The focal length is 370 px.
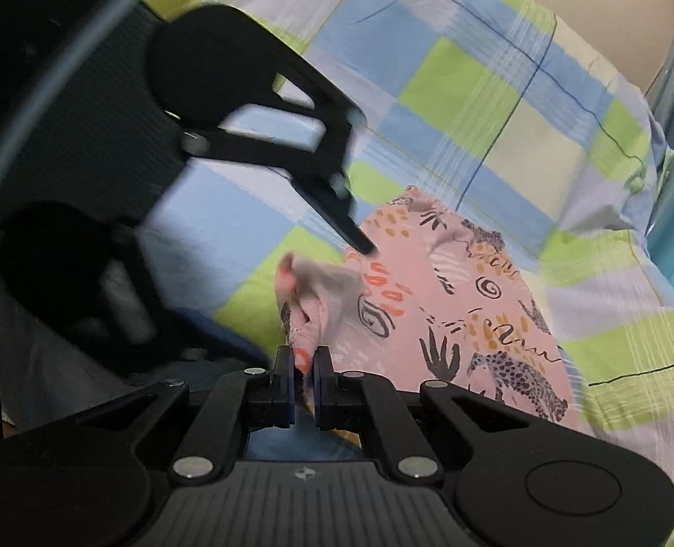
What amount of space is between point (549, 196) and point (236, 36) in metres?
0.645

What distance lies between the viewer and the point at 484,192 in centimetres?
59.8

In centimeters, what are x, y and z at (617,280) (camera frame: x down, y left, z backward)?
(1.1, -41.5, -44.6)

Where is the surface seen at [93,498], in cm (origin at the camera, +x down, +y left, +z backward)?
(3.4, 3.6, -4.1)

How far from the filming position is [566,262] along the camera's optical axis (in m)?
0.554

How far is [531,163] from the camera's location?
577 mm

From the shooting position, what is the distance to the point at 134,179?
8.4cm

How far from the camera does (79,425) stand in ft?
0.188

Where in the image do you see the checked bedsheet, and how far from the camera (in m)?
(487, 95), 0.554 m

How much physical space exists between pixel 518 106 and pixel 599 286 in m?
0.323

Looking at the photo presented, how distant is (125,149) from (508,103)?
642mm

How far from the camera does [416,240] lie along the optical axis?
341mm

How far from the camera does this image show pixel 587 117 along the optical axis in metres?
0.537

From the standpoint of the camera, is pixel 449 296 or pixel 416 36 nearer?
pixel 449 296

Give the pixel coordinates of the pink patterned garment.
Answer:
[457, 313]

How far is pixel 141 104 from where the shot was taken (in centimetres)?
7.5

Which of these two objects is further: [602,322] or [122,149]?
[602,322]

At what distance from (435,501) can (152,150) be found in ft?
0.314

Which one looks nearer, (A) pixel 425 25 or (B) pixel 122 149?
(B) pixel 122 149
